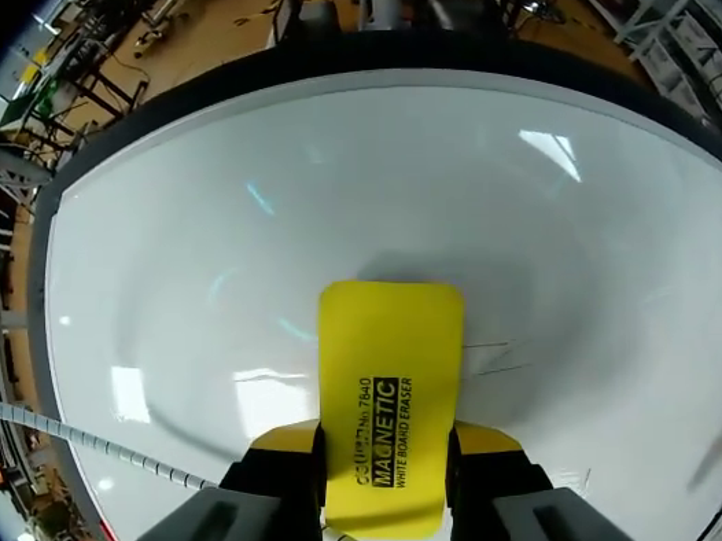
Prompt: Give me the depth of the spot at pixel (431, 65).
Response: About 137 millimetres.

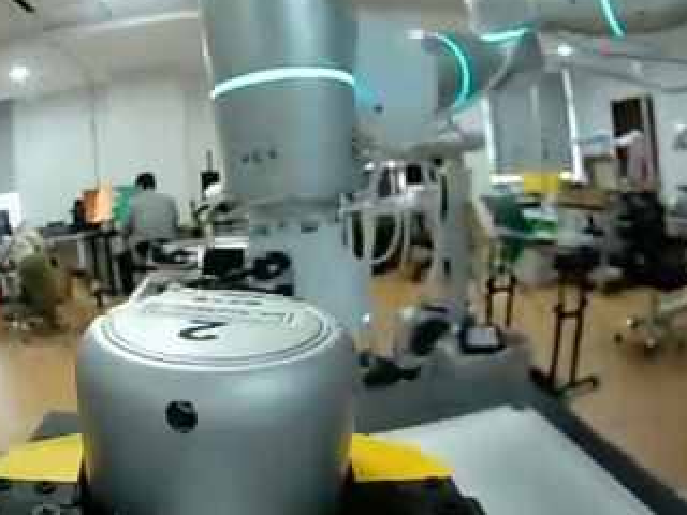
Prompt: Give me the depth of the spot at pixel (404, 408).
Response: About 557 millimetres.

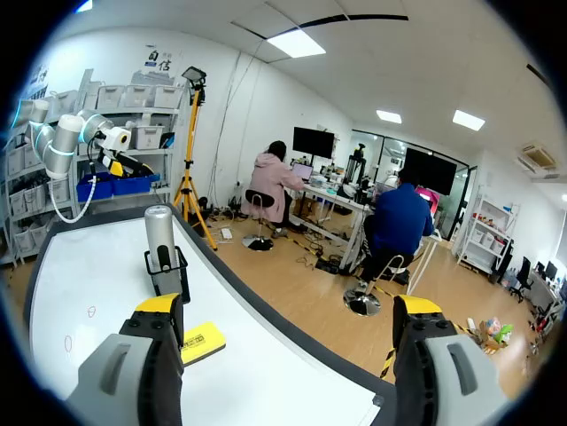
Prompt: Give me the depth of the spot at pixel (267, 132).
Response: About 3072 millimetres.

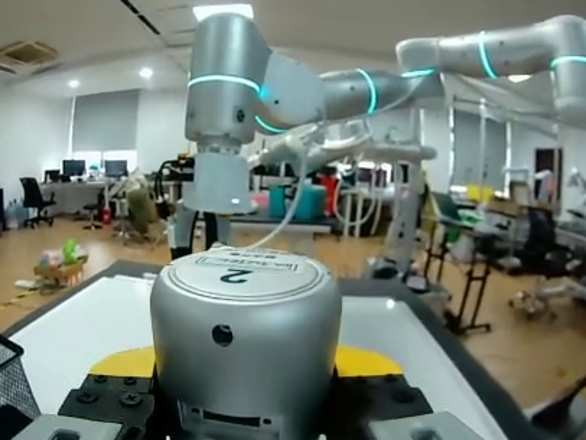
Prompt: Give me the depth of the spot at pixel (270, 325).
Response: About 64 millimetres.

